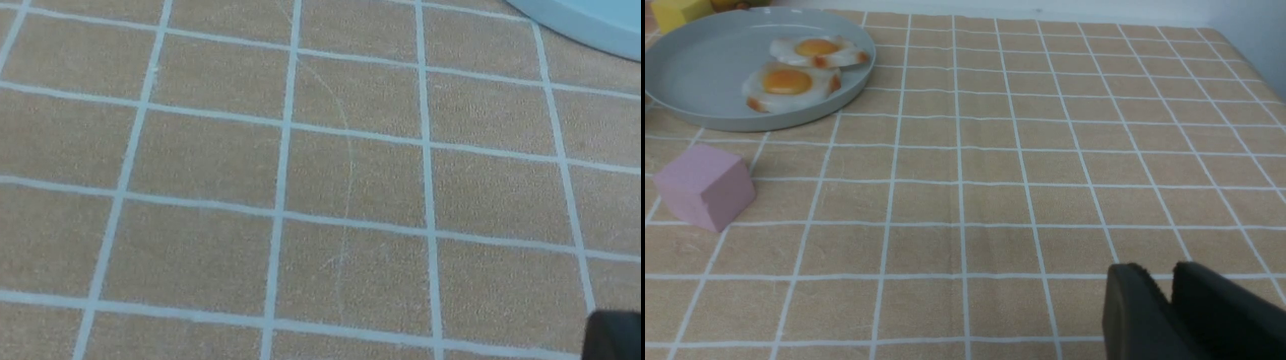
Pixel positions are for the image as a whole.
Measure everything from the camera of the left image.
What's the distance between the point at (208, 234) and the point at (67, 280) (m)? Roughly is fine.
In the real scene, the point at (208, 234) and the point at (67, 280) are separated by 0.04 m, point to point.

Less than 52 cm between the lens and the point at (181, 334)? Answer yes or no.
Yes.

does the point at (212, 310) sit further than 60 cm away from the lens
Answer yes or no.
No.

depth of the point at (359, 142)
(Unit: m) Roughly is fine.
From where the picture was taken, the point at (359, 142) is about 0.31 m away.

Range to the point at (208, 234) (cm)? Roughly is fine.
The point at (208, 234) is at a depth of 27 cm.

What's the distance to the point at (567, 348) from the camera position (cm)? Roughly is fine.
The range from the camera to the point at (567, 348) is 26 cm.

